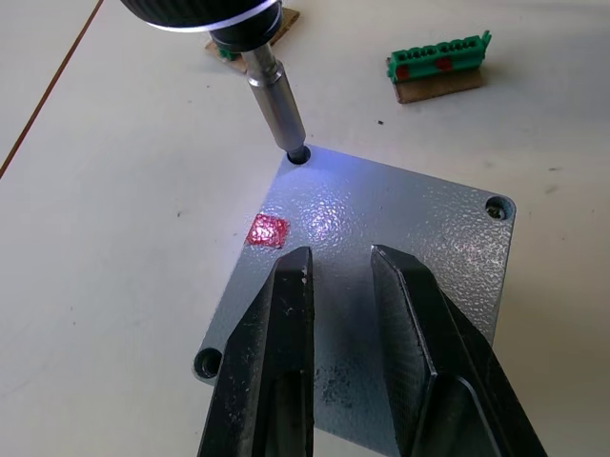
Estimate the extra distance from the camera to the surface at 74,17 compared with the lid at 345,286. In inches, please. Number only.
5.0

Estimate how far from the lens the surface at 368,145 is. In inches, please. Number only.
7.3

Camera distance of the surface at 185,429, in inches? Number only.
5.6

